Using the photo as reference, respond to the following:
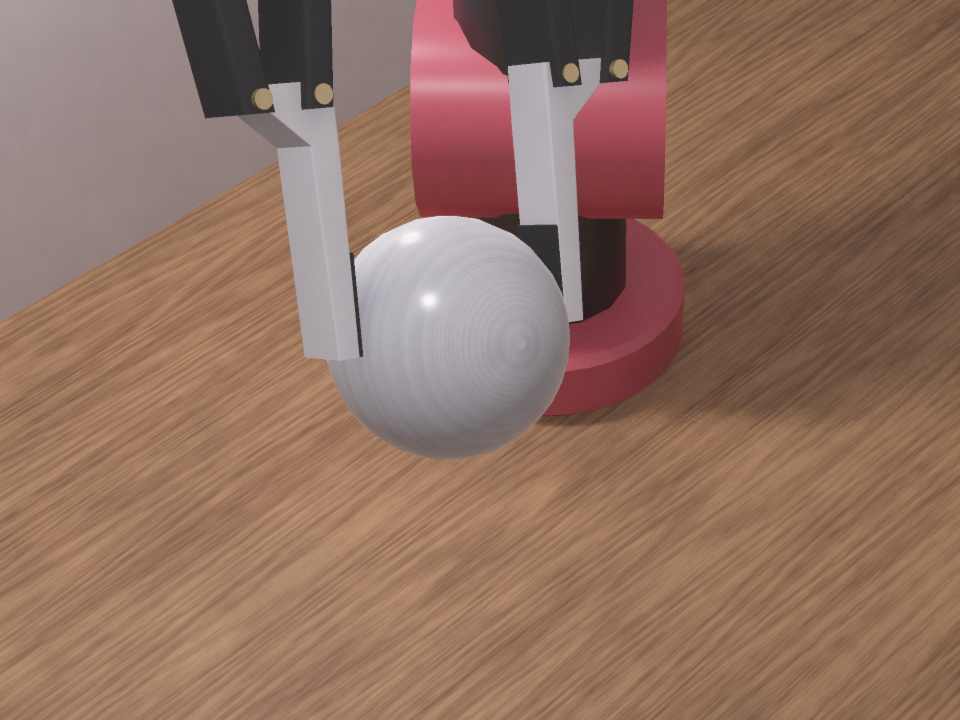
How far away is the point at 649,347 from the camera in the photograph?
1028 mm

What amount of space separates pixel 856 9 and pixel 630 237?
0.308 metres

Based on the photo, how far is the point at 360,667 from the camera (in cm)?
91.8

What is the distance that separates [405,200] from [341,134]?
2.95 inches

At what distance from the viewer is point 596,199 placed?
0.970 meters

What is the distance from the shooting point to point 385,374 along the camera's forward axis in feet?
1.577

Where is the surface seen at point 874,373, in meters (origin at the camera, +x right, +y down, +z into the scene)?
(0.191, 0.007, 1.050)

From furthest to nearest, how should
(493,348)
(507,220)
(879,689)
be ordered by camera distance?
(507,220) → (879,689) → (493,348)

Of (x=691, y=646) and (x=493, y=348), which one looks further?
(x=691, y=646)

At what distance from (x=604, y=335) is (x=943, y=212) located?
0.233m

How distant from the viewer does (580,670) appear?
91.2 centimetres

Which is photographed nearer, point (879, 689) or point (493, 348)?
point (493, 348)

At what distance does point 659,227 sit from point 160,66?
0.273m

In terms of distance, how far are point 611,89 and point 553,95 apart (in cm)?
44.0

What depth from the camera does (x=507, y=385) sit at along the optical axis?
18.96 inches

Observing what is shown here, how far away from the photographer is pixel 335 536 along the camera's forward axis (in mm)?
978

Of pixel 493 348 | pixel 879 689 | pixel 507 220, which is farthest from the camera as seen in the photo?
pixel 507 220

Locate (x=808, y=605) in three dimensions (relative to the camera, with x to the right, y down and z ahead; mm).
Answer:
(142, 106, 936)

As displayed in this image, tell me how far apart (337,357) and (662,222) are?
0.686m

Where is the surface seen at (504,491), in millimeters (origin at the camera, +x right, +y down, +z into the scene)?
(11, 60, 997)

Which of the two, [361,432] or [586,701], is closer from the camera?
[586,701]

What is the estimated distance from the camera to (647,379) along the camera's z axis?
1.040 metres

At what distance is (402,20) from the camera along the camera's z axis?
1.230m
